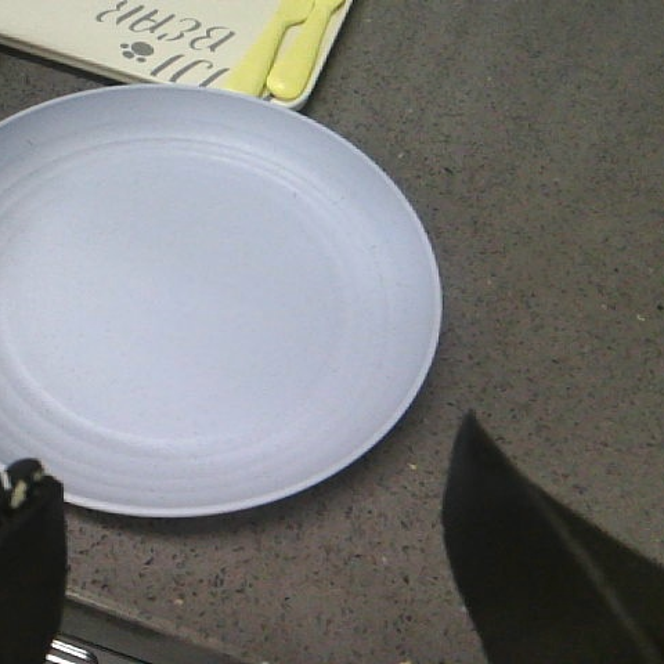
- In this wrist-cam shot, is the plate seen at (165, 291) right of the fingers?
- nope
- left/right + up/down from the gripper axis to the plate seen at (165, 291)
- The gripper should go 37 mm to the left and 28 mm down.
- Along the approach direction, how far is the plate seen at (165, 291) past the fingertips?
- 199 mm in the pointing direction.
